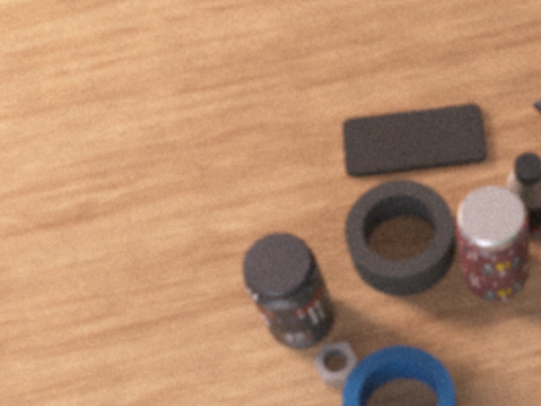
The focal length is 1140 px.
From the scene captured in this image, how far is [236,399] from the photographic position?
1.16 metres

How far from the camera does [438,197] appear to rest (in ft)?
3.83

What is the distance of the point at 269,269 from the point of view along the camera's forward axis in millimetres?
1069

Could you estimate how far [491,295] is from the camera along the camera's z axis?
3.717 feet

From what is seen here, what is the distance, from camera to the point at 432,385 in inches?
43.48
